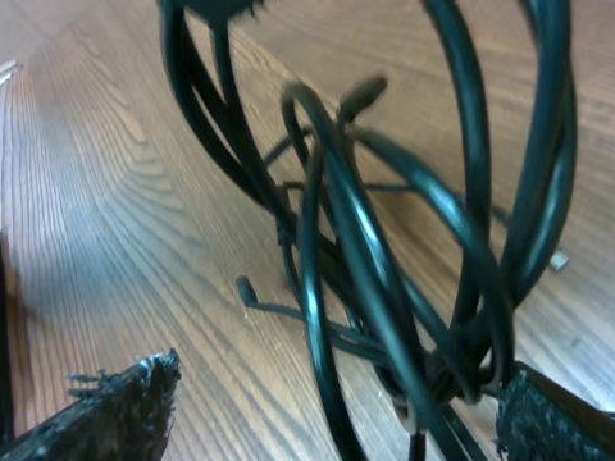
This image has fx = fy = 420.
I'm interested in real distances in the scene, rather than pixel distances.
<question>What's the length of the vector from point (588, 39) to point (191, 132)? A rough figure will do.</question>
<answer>Roughly 357 mm.</answer>
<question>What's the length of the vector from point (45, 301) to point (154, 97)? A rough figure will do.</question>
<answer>Roughly 253 mm.</answer>
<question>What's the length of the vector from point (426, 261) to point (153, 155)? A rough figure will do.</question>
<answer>Roughly 319 mm.</answer>
